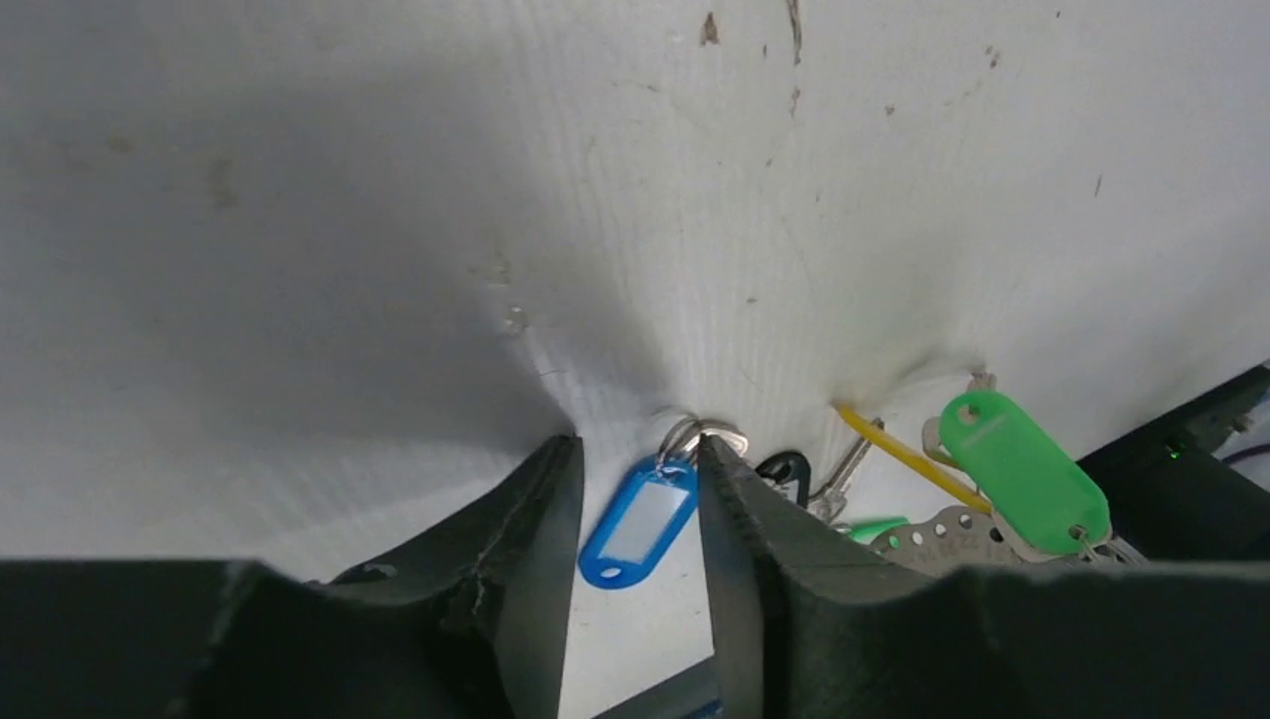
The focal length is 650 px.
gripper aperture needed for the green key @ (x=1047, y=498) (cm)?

2.3 cm

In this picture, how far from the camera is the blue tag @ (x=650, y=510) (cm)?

Roughly 18.1 cm.

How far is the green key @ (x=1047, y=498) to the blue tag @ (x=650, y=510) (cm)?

Roughly 10.5 cm.

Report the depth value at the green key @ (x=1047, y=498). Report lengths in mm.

I'd say 168 mm.

